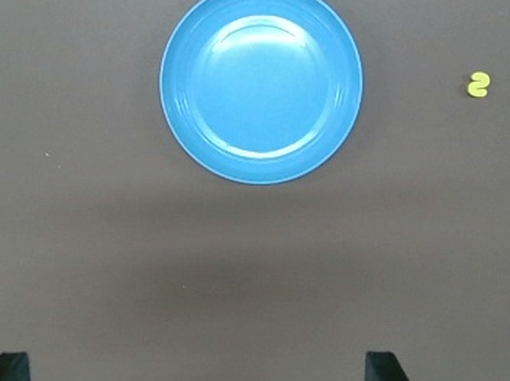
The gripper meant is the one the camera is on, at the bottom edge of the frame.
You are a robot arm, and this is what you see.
1. How far off is the blue plate at <262, 78> from the hand's fingertips? (in cm) Answer in JSON.
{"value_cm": 42.9}
